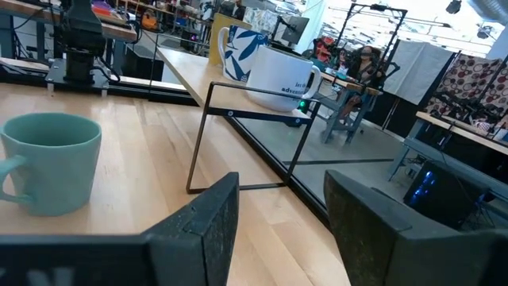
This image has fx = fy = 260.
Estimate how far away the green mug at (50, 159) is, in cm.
29.6
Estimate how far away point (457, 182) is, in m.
2.417
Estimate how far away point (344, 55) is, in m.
3.923
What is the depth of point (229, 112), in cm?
35.3
